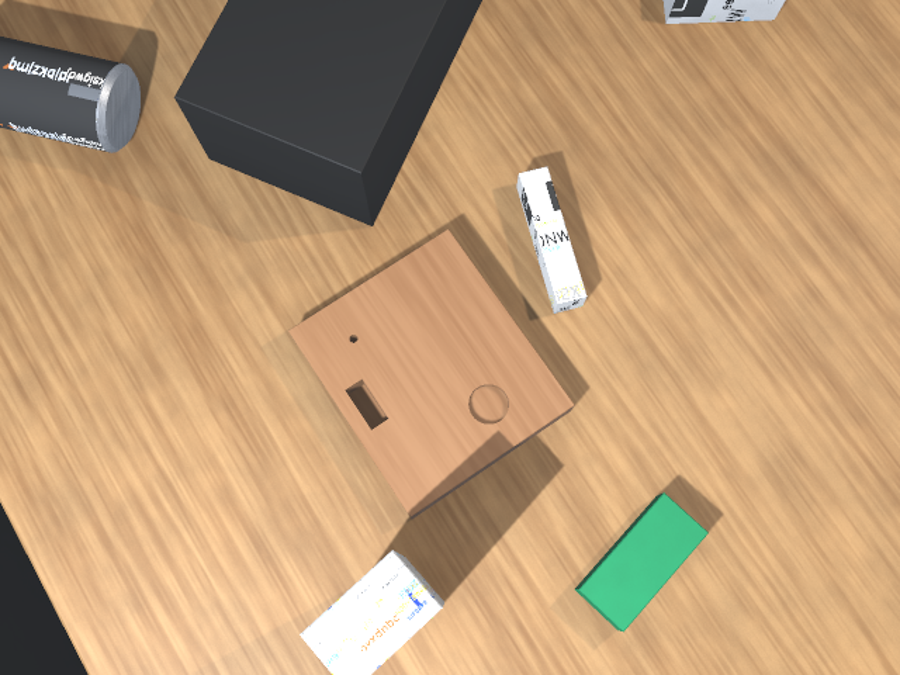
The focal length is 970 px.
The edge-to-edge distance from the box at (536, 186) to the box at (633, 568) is 14.6 centimetres.
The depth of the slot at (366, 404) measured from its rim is 1.8 centimetres.
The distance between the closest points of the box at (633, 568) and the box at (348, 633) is 8.9 centimetres.
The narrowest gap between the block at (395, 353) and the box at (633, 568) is 8.4 centimetres.
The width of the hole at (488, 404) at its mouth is 2.8 centimetres.
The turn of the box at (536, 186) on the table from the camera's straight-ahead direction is 14°.
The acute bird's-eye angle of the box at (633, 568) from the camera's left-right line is 47°.
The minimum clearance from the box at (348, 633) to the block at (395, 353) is 2.6 centimetres.
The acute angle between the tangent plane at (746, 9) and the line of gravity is 0°.
